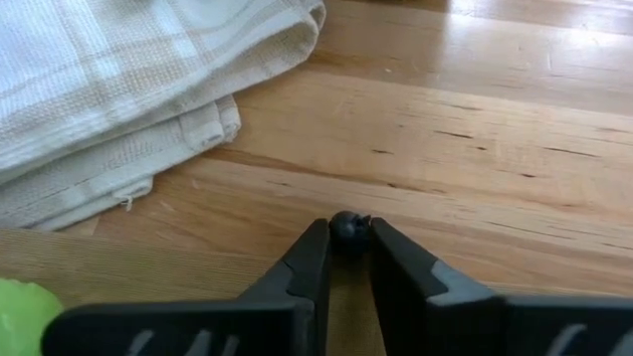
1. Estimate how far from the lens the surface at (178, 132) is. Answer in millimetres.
~117 mm.
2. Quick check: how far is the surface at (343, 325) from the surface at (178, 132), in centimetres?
~8.7 cm.
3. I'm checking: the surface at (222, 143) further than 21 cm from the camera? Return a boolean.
False
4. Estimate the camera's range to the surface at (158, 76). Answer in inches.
~4.4 in.
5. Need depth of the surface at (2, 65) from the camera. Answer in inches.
~4.4 in.
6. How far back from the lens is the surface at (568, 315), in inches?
~1.4 in.
